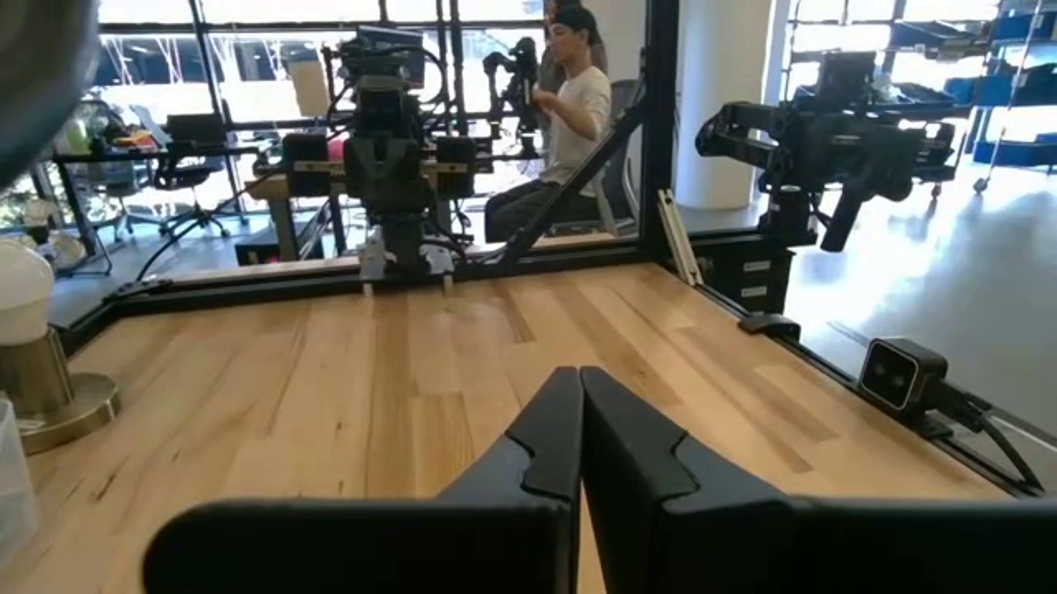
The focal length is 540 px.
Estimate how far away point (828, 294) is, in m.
2.93
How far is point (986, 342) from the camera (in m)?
2.33
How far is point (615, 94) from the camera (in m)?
2.43
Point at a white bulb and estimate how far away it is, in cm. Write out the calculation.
Pixel: (27, 278)
Endpoints: (27, 249), (27, 342)
Span in pixels = 342 - 249 = 93 px
Physical span ≈ 7.1 cm
Depth = focal length · physical span / span in pixels = 540 · 7.1 / 93 = 41.2 cm
